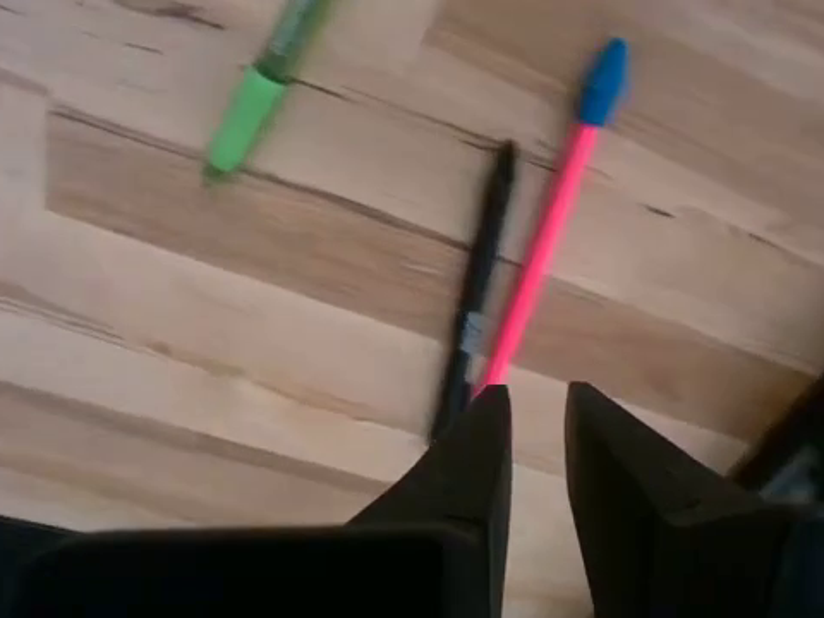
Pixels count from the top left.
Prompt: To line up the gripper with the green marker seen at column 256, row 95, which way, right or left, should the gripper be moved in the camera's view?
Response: left

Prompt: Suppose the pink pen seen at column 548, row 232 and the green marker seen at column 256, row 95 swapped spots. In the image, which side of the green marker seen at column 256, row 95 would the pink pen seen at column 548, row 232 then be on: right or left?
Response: left

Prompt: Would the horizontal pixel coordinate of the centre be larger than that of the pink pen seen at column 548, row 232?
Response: no

